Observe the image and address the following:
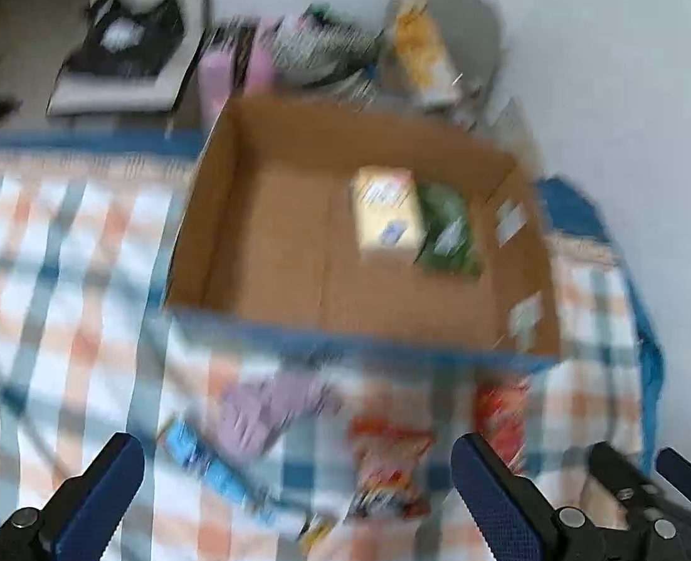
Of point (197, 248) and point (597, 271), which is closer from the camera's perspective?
point (197, 248)

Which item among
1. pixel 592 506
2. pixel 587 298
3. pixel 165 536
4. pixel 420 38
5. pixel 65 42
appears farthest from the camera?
pixel 65 42

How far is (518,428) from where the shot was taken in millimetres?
371

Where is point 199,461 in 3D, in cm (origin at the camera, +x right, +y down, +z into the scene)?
(-12.0, 15.1, 28.0)

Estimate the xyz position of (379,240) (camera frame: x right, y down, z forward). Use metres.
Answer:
(0.034, -0.040, 0.378)

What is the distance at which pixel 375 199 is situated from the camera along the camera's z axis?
0.398 metres

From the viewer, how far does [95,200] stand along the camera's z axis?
0.364 metres

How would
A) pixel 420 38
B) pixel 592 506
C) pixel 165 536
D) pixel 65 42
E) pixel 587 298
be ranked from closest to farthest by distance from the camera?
pixel 165 536, pixel 592 506, pixel 587 298, pixel 420 38, pixel 65 42

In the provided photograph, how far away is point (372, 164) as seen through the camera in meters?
0.432

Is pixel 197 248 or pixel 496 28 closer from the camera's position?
pixel 197 248

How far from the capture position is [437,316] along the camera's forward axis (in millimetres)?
401

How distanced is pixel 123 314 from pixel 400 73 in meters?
1.053

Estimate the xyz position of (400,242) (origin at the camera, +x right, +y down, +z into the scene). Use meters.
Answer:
(0.056, -0.038, 0.381)

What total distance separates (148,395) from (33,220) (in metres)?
0.259

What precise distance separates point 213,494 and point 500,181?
458 millimetres

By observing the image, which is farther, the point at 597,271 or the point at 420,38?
the point at 420,38

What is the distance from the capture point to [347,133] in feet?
1.288

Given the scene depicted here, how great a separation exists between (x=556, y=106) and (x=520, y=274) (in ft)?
2.456

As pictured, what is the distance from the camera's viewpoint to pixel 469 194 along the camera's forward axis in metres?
0.462

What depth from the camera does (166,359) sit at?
0.315 meters

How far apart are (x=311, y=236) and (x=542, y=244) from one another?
24.5cm

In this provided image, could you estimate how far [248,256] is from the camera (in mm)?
377

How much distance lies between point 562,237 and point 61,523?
598 mm
